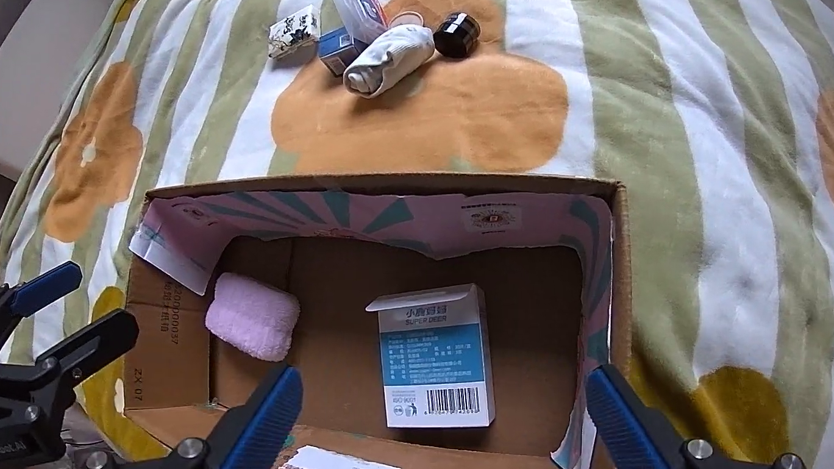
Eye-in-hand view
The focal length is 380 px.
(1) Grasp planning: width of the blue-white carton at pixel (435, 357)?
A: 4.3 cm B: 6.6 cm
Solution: B
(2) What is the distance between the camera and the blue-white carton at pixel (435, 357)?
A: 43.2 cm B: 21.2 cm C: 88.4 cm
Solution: B
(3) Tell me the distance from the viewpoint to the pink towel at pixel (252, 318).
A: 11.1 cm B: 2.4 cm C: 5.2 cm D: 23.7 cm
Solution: D
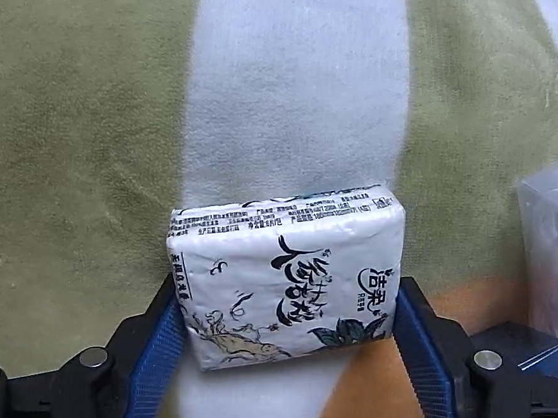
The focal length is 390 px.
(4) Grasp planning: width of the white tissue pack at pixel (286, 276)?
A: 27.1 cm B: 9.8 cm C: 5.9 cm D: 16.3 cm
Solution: C
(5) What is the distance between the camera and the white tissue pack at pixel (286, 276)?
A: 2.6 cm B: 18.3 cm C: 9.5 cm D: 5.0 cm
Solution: C
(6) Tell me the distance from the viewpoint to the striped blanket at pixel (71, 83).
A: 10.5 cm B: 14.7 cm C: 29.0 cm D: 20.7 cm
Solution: A
